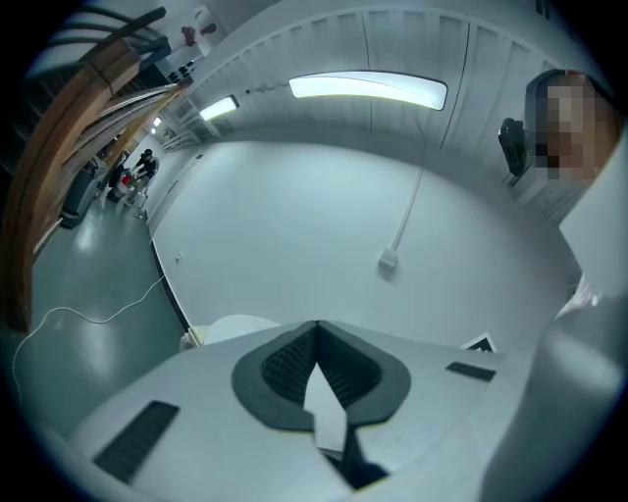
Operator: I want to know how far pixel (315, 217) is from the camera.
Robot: about 40.1 in
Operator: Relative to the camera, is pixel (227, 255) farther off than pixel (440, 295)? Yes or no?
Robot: yes
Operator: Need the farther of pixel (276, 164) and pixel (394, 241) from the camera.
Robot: pixel (276, 164)
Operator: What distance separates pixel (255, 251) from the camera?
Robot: about 41.1 in
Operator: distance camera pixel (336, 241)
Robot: about 36.1 in
